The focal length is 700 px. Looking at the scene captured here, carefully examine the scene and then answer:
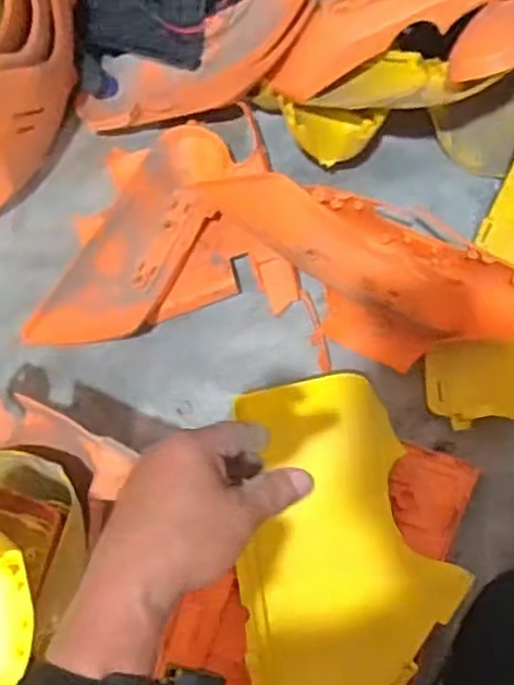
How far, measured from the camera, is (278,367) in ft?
2.758

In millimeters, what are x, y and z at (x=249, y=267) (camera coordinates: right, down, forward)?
(-6, -86, 857)

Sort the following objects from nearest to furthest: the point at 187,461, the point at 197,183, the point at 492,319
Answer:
the point at 187,461 < the point at 492,319 < the point at 197,183

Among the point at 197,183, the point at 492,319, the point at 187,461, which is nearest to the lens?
the point at 187,461

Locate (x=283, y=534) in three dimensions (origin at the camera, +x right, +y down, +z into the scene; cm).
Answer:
(2.9, 20.6, 72.1)

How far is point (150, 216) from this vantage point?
899 millimetres

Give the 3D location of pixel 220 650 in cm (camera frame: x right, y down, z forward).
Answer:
(-3.8, 32.3, 69.6)

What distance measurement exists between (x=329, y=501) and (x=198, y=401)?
213 millimetres

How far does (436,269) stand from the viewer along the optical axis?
2.664 ft

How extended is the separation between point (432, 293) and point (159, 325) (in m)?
0.326

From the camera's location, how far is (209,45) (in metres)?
0.904

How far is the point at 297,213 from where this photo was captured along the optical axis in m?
0.842

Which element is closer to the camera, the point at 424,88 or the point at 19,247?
the point at 424,88

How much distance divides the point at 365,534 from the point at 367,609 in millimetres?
77

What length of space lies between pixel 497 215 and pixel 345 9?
0.915ft

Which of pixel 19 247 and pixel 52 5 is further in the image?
pixel 19 247

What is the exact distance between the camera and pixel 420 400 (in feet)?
2.668

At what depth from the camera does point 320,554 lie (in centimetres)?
70.8

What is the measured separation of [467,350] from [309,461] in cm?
22.8

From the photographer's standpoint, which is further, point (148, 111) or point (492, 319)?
point (148, 111)

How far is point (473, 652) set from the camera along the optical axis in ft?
1.659

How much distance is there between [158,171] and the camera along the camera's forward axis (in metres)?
0.893

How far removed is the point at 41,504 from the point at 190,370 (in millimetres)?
257
